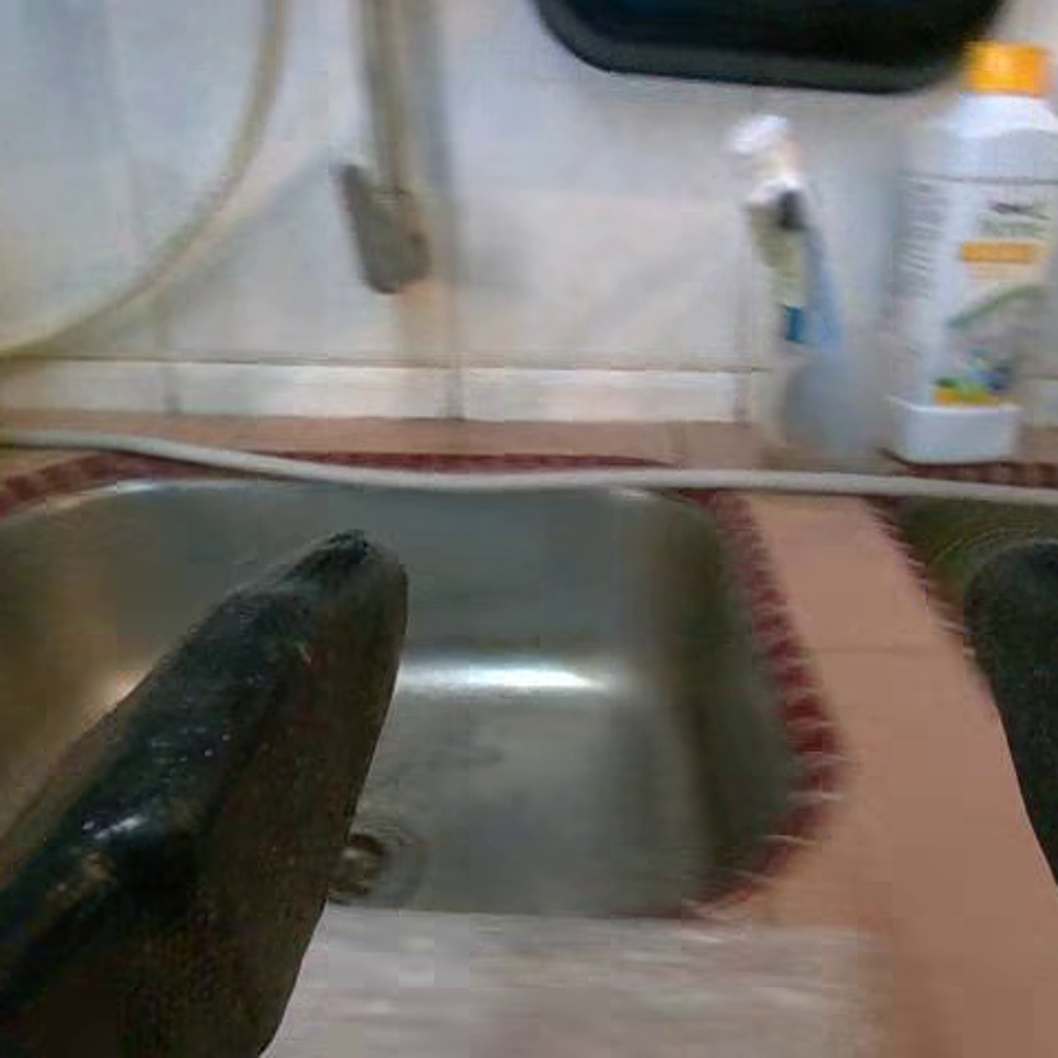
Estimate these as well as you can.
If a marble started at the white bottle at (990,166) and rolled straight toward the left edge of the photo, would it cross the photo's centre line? yes
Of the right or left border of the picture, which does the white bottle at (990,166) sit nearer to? right
